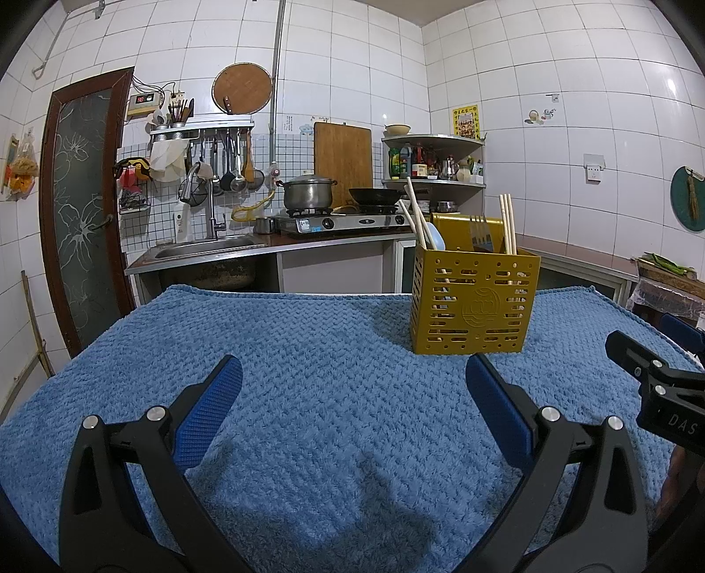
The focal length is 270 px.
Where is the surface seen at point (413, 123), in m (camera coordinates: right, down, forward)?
(0.500, -1.278, 1.904)

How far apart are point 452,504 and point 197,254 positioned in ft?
3.430

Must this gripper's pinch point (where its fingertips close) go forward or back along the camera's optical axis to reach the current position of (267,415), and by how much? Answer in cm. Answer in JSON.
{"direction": "forward", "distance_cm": 8.4}

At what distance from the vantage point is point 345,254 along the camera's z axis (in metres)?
1.256

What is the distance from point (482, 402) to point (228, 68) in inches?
71.51

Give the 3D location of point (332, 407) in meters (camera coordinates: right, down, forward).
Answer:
(-0.018, 0.116, 0.232)

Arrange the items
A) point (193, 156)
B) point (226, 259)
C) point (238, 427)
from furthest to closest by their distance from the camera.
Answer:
point (193, 156) > point (226, 259) > point (238, 427)

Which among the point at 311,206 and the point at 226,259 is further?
the point at 311,206

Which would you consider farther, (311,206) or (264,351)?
(311,206)

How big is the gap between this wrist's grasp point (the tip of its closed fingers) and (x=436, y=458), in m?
0.126

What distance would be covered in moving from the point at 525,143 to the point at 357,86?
1217 millimetres

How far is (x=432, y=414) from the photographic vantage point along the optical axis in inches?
8.57

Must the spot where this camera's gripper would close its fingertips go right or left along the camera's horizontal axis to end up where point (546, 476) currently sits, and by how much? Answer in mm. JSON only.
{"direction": "right", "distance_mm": 47}

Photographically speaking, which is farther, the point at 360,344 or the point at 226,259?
the point at 226,259

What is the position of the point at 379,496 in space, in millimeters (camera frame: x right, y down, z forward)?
(18, 145, 141)

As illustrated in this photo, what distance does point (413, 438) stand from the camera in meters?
0.192

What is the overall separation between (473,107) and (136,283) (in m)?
2.296

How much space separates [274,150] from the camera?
141.6 centimetres

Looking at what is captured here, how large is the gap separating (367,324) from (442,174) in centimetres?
163.3

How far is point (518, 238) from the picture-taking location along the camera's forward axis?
4.456 ft

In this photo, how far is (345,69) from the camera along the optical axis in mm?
1495

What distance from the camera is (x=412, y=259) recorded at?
4.660ft

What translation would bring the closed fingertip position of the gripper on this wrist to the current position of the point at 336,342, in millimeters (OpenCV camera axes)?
(-20, 45, 217)

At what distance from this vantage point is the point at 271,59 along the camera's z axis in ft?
4.012

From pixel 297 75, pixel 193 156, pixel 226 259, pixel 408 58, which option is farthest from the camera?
pixel 408 58

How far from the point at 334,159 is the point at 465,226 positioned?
1485 mm

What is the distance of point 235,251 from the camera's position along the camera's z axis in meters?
0.943
